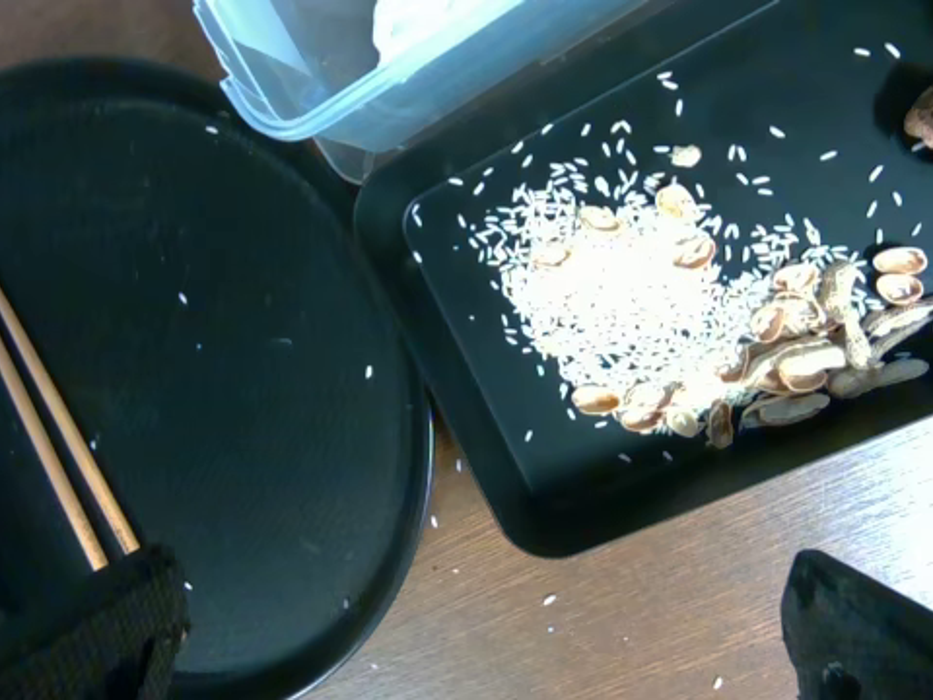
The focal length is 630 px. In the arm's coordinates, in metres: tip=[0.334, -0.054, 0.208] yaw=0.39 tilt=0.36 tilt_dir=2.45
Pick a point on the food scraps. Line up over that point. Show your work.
Food scraps: at (642, 302)
Where the gripper would land: (561, 374)
Error right in the picture ≈ 0.037 m
Error up in the picture ≈ 0.035 m
Picture right, in the arm's axes = (cos(yaw), sin(yaw)) = (cos(0.39), sin(0.39)) = (0.925, 0.380)
Picture up, in the arm's axes = (-sin(yaw), cos(yaw)) = (-0.380, 0.925)
Move = error right × picture right + error up × picture up = 0.037 × (0.925, 0.380) + 0.035 × (-0.380, 0.925) = (0.021, 0.046) m
New position = tip + move = (0.334, -0.054) + (0.021, 0.046) = (0.355, -0.008) m
Length of the move = √(0.021² + 0.046²) = 0.051 m
Lined up already (within 0.02 m)? 0.051 ≥ 0.02, so no
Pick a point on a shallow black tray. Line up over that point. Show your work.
Shallow black tray: at (506, 487)
Where the gripper would land: (561, 374)
Error right in the picture ≈ -0.024 m
Error up in the picture ≈ -0.054 m
Picture right, in the arm's axes = (cos(yaw), sin(yaw)) = (cos(0.39), sin(0.39)) = (0.925, 0.380)
Picture up, in the arm's axes = (-sin(yaw), cos(yaw)) = (-0.380, 0.925)
Move = error right × picture right + error up × picture up = -0.024 × (0.925, 0.380) + (-0.054) × (-0.380, 0.925) = (-0.002, -0.059) m
New position = tip + move = (0.334, -0.054) + (-0.002, -0.059) = (0.332, -0.113) m
Length of the move = √((-0.002)² + (-0.059)²) = 0.059 m
Lined up already (within 0.02 m)? 0.059 ≥ 0.02, so no
